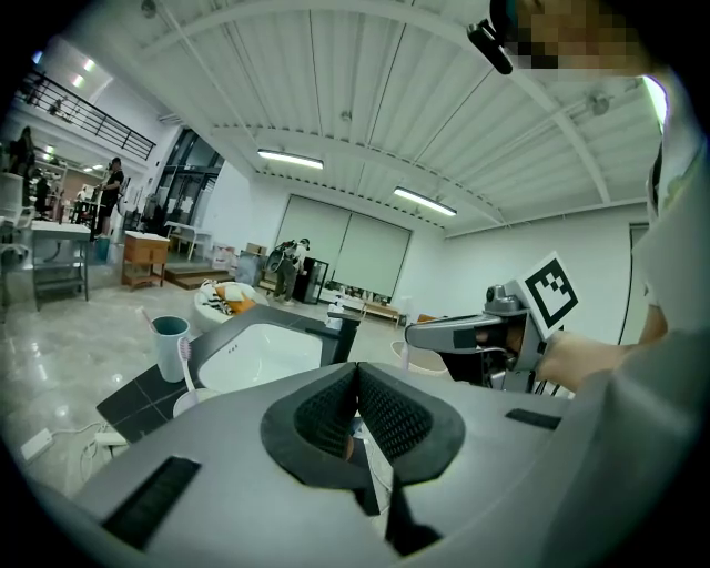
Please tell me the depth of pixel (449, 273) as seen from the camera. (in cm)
around 408.1 centimeters

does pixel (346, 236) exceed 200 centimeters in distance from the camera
yes

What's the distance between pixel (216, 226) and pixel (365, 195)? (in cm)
around 423.0 centimeters

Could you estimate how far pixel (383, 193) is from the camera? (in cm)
around 362.9 centimeters

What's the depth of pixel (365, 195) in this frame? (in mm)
around 4031 millimeters

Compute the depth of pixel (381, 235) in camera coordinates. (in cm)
around 448.5 centimeters

